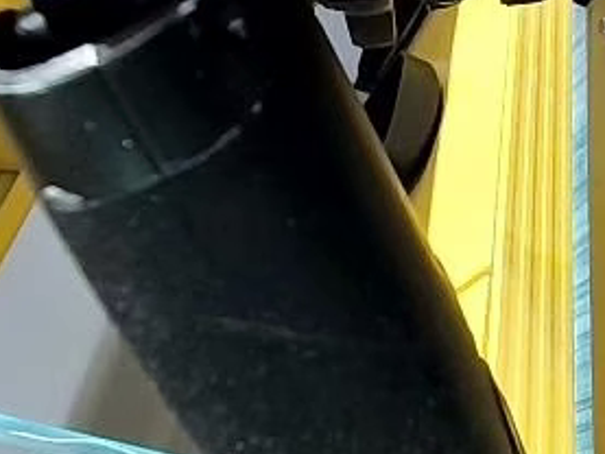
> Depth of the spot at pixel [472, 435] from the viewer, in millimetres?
71 mm
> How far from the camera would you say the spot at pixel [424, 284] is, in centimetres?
6.6 cm
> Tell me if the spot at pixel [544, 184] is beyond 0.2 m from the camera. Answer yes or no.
Yes
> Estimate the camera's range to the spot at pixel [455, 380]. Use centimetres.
6.9 cm
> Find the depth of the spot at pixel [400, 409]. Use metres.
0.066 m
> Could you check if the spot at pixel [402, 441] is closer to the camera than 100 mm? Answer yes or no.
Yes
